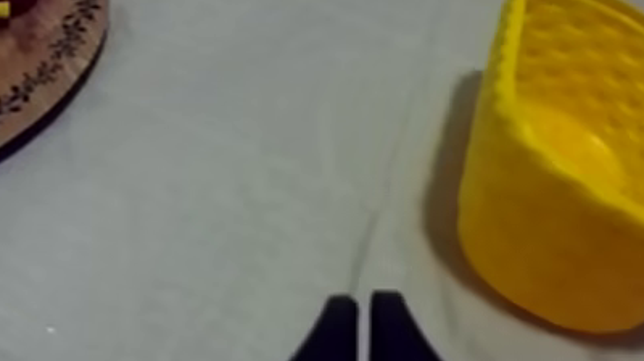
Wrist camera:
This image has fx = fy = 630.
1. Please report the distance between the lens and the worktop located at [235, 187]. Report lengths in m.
about 0.34 m
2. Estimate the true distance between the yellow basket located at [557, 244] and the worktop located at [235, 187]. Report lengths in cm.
about 17 cm
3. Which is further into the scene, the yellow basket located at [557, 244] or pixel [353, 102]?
pixel [353, 102]
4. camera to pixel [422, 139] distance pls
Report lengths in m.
about 0.40 m
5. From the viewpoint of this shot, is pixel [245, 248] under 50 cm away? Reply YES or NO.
YES
